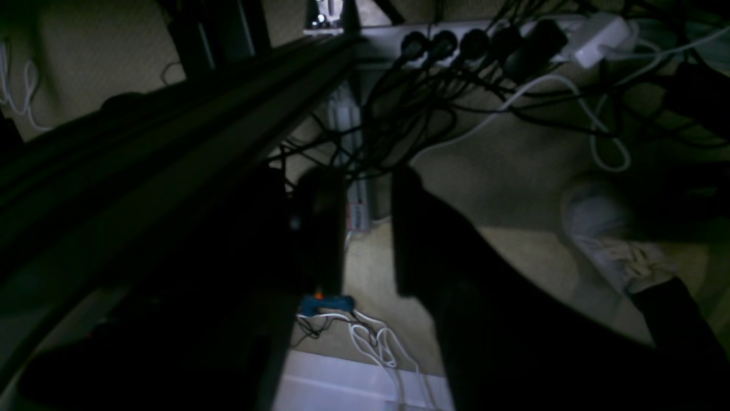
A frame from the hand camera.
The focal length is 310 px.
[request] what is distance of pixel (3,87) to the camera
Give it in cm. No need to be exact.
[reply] 39 cm
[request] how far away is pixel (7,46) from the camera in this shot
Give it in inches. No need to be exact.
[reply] 14 in
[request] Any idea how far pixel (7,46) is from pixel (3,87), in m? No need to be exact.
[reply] 0.07 m
